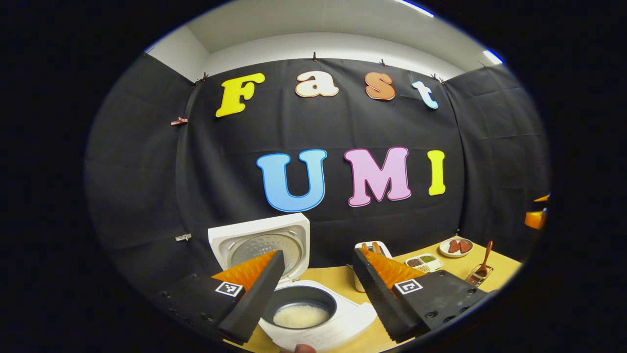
distance from camera to the spot at pixel [403, 181]: 0.721 meters
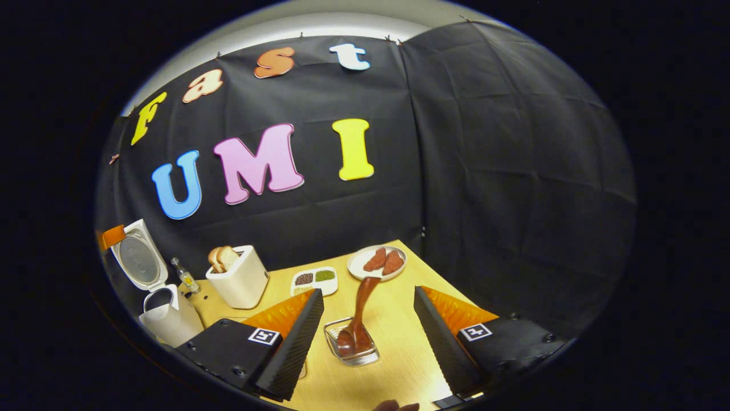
distance from camera to the spot at pixel [379, 270]: 0.554 meters
